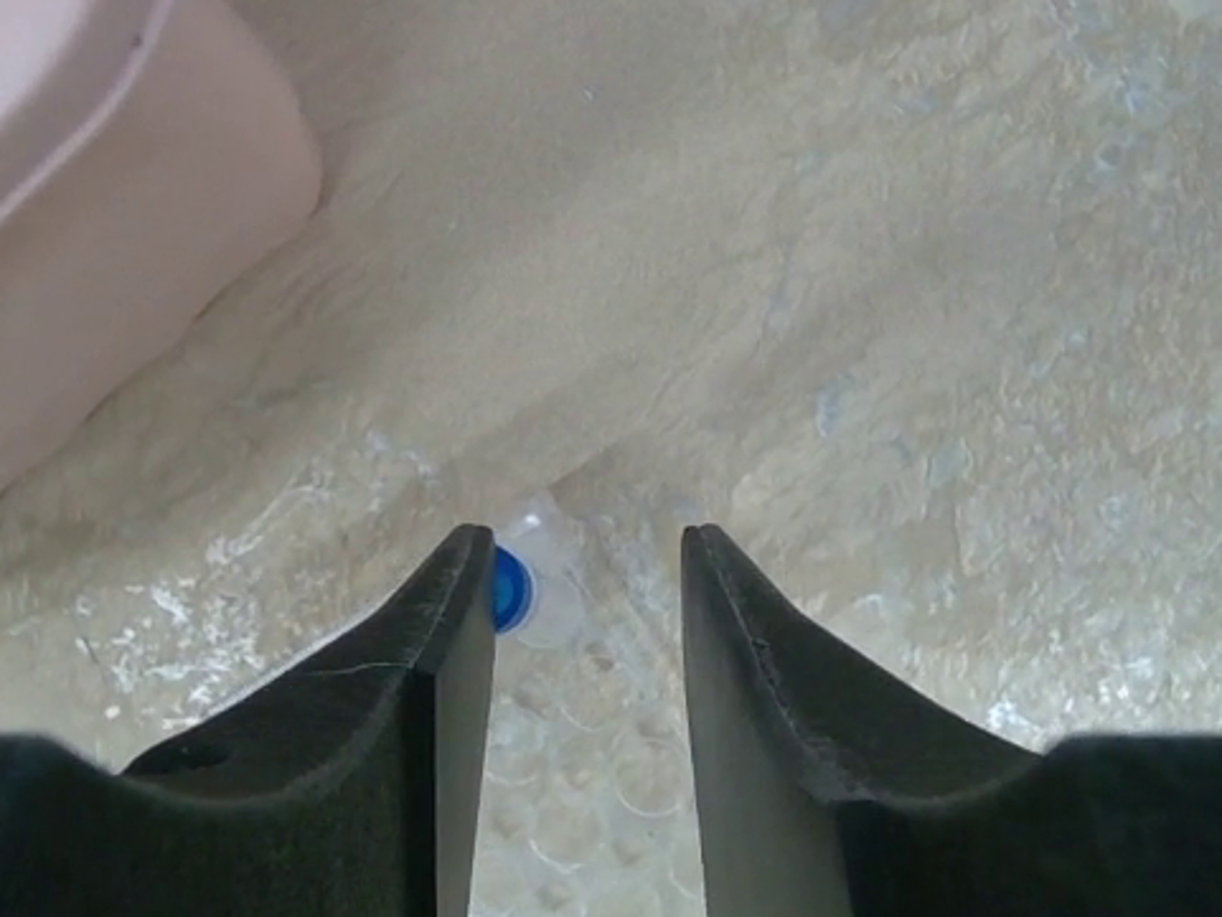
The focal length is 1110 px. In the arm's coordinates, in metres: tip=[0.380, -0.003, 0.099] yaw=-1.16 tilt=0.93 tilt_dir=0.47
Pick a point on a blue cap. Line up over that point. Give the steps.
Blue cap: pixel (522, 600)
Spot straight below the gripper: (622, 519)
Gap right in the picture ≈ -0.021 m
Gap up in the picture ≈ -0.017 m
Picture right, in the arm's axes = (cos(yaw), sin(yaw)) = (cos(-1.16), sin(-1.16)) = (0.399, -0.917)
Picture up, in the arm's axes = (-sin(yaw), cos(yaw)) = (0.917, 0.399)
Move = gap right × picture right + gap up × picture up = -0.021 × (0.399, -0.917) + (-0.017) × (0.917, 0.399) = (-0.024, 0.012) m
Goal = tip + move = (0.380, -0.003) + (-0.024, 0.012) = (0.356, 0.009) m
Distance to move = √((-0.024)² + 0.012²) = 0.027 m
Lined up to begin with (within 0.02 m)? 0.027 ≥ 0.02, so no
